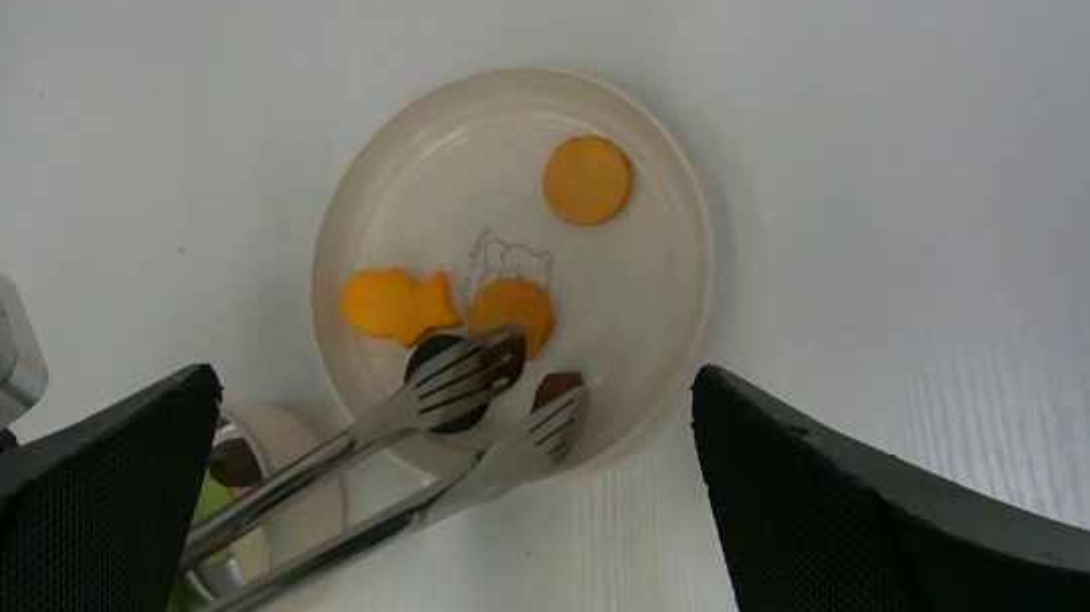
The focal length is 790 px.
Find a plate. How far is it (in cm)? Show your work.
Pixel: (443, 194)
Edge pixels: (313, 271), (711, 271)
Apparent size = 711 - 313 = 398 px
Actual size ~ 19.6 cm
Depth = focal length * actual size / apparent size = 790 * 19.6 / 398 = 38.9 cm
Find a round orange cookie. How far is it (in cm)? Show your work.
Pixel: (586, 174)
Edge pixels: (543, 180), (632, 180)
Apparent size = 632 - 543 = 89 px
Actual size ~ 4.2 cm
Depth = focal length * actual size / apparent size = 790 * 4.2 / 89 = 37.3 cm
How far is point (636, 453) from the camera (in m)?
0.349
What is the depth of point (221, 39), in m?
0.497
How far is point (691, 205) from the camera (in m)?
0.347
